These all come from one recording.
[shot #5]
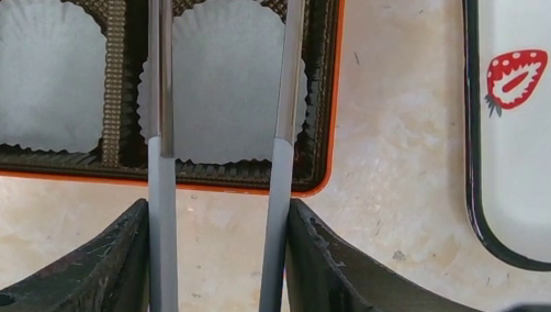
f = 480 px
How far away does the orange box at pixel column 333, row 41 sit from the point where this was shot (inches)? 8.8 inches
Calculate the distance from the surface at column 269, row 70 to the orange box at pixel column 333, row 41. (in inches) 2.1 inches
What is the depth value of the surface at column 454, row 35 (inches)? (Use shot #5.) 10.8 inches
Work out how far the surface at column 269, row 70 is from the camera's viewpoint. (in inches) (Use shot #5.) 10.5 inches
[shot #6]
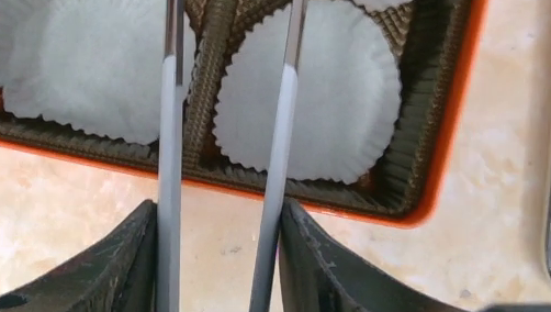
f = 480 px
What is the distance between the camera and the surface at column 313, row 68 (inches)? 9.6 inches
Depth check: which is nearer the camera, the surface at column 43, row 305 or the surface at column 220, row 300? the surface at column 43, row 305
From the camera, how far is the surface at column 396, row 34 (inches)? 9.7 inches
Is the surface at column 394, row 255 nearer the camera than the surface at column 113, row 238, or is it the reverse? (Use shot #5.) the surface at column 113, row 238
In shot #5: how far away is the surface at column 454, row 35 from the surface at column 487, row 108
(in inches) 1.8 inches
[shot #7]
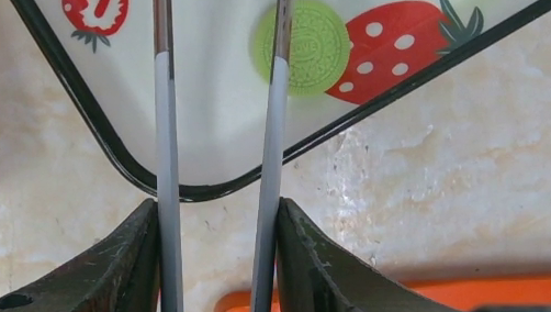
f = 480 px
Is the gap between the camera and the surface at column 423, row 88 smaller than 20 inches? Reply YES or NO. YES
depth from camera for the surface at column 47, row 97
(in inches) 8.6 inches
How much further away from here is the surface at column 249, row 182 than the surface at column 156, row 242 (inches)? 4.1 inches
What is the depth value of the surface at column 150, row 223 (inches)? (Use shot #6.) 4.6 inches
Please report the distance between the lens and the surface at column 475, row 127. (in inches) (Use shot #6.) 10.7 inches
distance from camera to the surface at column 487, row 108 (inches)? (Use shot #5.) 10.9 inches
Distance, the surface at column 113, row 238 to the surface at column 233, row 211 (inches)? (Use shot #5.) 7.1 inches
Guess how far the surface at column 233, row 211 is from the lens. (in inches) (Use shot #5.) 11.1 inches
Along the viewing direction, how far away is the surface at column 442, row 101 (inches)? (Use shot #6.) 8.7 inches
